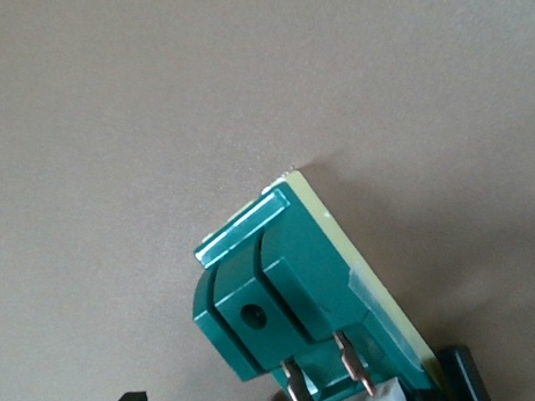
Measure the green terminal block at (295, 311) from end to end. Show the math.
Real size ~ 7.2 cm
Edges: (229, 221), (355, 393)
Apparent size = sqrt((355 - 229)**2 + (393 - 221)**2) = 213 px
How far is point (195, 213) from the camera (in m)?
0.19
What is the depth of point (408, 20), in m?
0.14
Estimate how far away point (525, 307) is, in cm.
15.7
